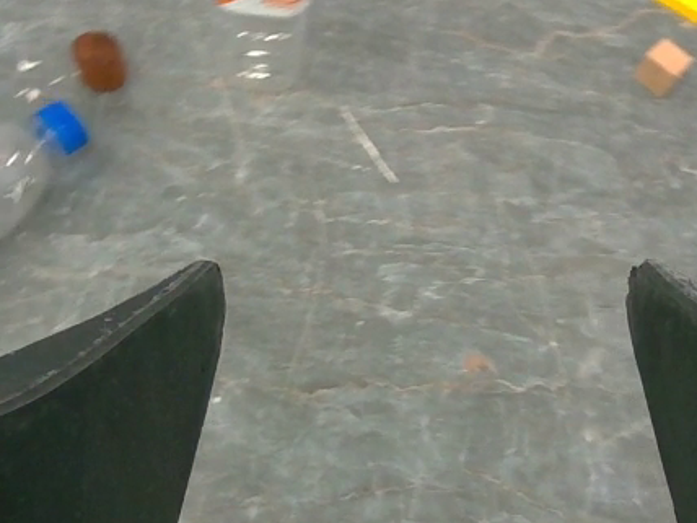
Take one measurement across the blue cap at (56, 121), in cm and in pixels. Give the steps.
Physical size ≈ 3.2 cm
Edge pixels: (42, 107), (82, 147)
Size in the image = √((82 − 42)² + (147 − 107)²) = 57 px
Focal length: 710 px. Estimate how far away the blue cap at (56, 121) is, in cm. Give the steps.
Depth = focal length × physical size ÷ size in the image = 710 × 3.2 ÷ 57 = 39.9 cm
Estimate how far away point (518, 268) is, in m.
0.47
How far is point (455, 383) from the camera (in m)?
0.42
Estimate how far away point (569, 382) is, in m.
0.44
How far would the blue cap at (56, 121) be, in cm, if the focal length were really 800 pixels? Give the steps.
Depth = focal length × physical size ÷ size in the image = 800 × 3.2 ÷ 57 = 44.9 cm
